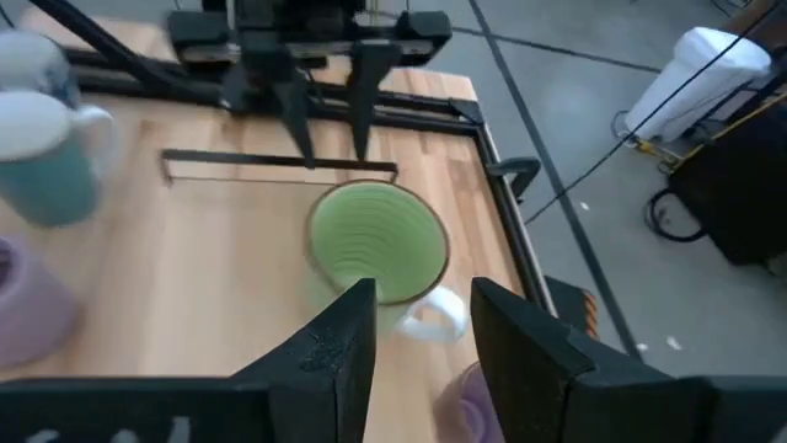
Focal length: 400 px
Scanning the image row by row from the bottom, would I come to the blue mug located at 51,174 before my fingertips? No.
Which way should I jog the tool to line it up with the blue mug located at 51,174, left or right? Easy: left.
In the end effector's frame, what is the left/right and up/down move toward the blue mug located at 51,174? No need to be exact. Move 0.34 metres left and 0.03 metres down.
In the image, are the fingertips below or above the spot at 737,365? In the image, the fingertips are above the spot at 737,365.
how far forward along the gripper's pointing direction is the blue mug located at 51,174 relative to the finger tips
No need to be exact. Looks like 0.28 metres.
